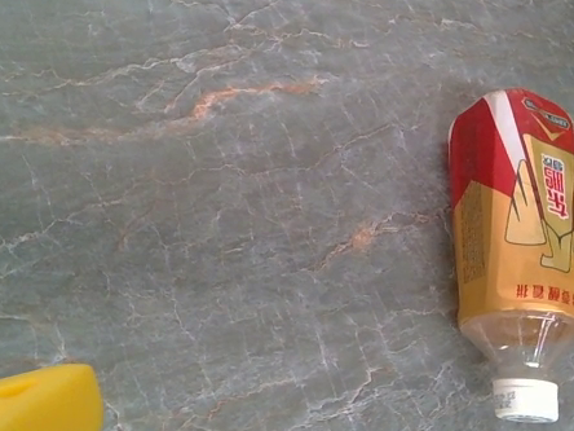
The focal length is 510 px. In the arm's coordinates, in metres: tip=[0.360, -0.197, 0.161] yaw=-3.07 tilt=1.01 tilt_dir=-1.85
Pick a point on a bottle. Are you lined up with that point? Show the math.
Bottle: at (513, 174)
Going straight down, the gripper lands at: (189, 428)
Gap right in the image: about 0.143 m
Gap up in the image: about 0.125 m
Image right, in the arm's axes = (cos(yaw), sin(yaw)) = (cos(-3.07), sin(-3.07)) = (-0.997, -0.072)
Image up, in the arm's axes = (-sin(yaw), cos(yaw)) = (0.072, -0.997)
Move = gap right * image right + gap up * image up = 0.143 * (-0.997, -0.072) + 0.125 * (0.072, -0.997) = (-0.134, -0.135) m
Goal = tip + move = (0.360, -0.197) + (-0.134, -0.135) = (0.226, -0.332) m
Distance to move = sqrt((-0.134)^2 + (-0.135)^2) = 0.190 m
Lined up (within 0.02 m)? 0.190 >= 0.02, so no
